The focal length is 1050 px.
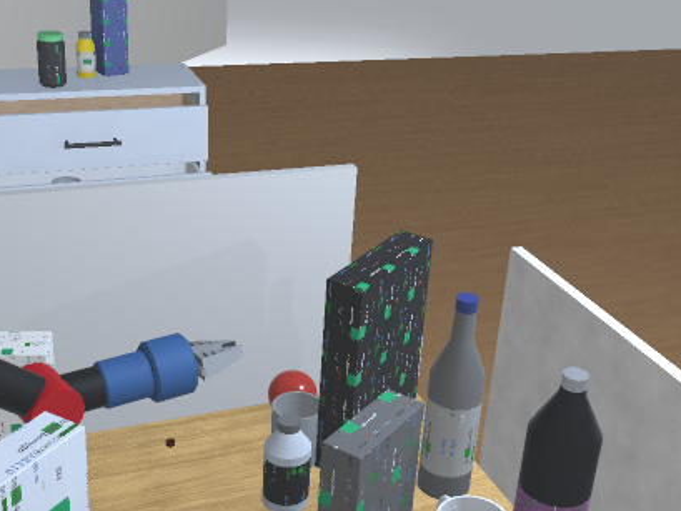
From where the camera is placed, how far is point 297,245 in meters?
1.900

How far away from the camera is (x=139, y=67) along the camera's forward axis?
2763 mm

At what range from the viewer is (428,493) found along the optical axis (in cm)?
146.9

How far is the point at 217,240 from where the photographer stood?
183.4cm

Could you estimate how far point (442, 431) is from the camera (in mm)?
1420
